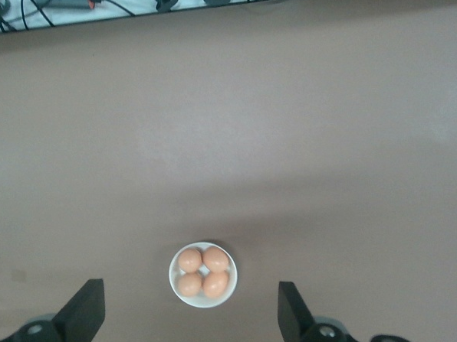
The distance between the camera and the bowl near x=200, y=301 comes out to 0.53 m.
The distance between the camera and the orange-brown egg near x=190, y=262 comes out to 0.51 m.
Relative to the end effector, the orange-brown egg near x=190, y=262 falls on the left.
